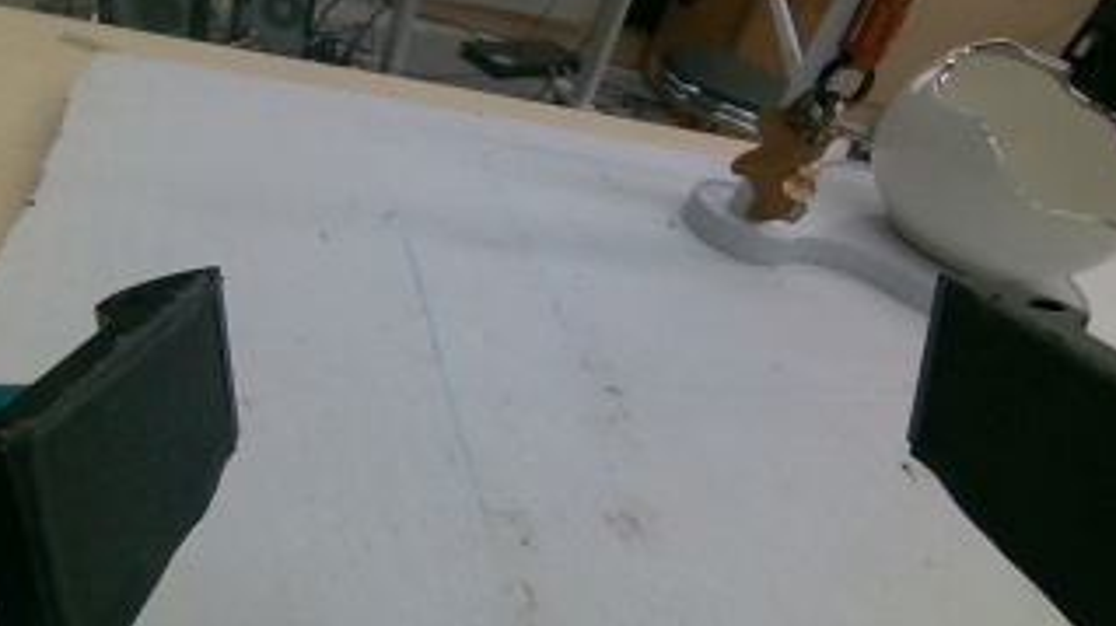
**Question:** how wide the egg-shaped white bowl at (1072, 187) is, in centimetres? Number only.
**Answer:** 12.4

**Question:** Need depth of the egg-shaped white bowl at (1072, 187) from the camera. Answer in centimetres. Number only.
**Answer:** 41.7

